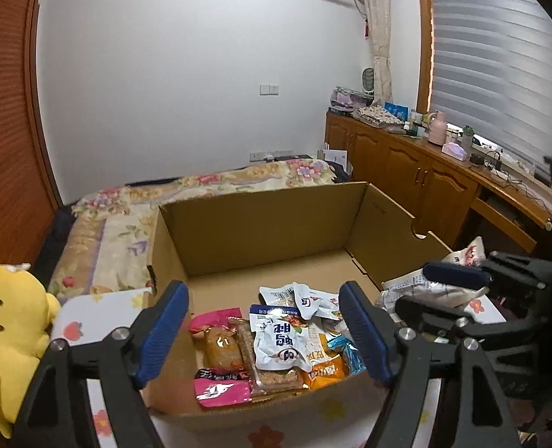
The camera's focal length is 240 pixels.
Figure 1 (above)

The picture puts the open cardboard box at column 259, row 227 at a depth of 0.331 meters.
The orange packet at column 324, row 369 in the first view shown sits 0.221 meters from the camera.
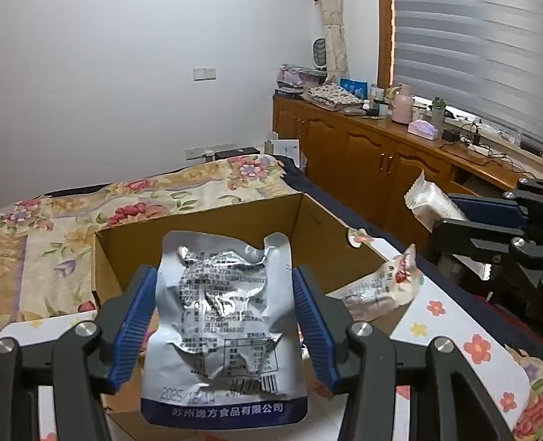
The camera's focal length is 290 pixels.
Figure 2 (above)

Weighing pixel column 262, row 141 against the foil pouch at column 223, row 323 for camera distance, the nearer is the foil pouch at column 223, row 323.
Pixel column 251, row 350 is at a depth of 0.103 meters.
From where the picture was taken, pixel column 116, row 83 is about 1.575 meters away.
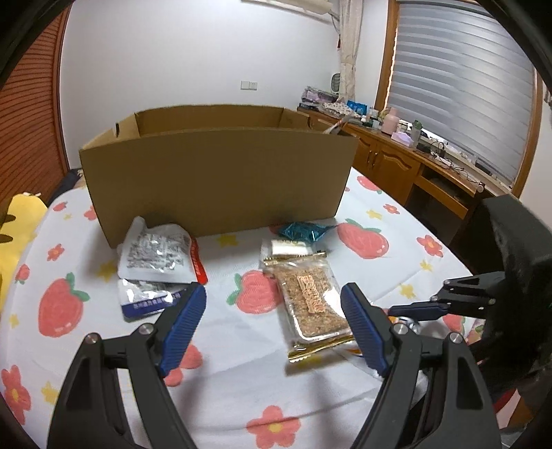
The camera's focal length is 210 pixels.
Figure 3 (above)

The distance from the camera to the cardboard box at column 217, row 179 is 0.197 meters.
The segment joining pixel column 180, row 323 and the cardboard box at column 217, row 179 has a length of 0.150 meters.
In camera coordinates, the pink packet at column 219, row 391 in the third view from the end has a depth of 0.179 meters.
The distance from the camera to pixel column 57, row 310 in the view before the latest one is 0.601 meters.
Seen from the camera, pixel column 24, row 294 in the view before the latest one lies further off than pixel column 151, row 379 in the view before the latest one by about 0.482 meters.
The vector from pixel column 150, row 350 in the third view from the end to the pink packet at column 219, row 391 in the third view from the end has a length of 0.156 meters.
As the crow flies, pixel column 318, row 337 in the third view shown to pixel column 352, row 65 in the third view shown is 2.388 meters.
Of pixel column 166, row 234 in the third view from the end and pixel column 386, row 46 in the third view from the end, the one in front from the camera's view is pixel column 166, row 234 in the third view from the end.
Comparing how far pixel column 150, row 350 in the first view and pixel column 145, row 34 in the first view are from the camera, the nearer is pixel column 150, row 350 in the first view.
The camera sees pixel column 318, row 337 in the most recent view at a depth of 0.135 meters.
